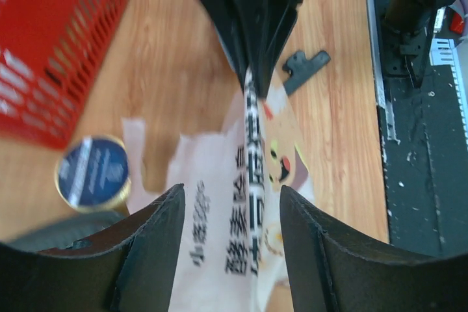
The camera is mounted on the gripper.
> Tell me how far it is between the small black clip seen at x=301, y=67 and the dark blue label seen at x=92, y=173.
332 mm
> What's the distance to the dark blue label from the camera position?
359 mm
> Give the depth of the small black clip seen at x=301, y=67 relative to the camera.
427 mm
> What's the dark blue label's width?
93 mm
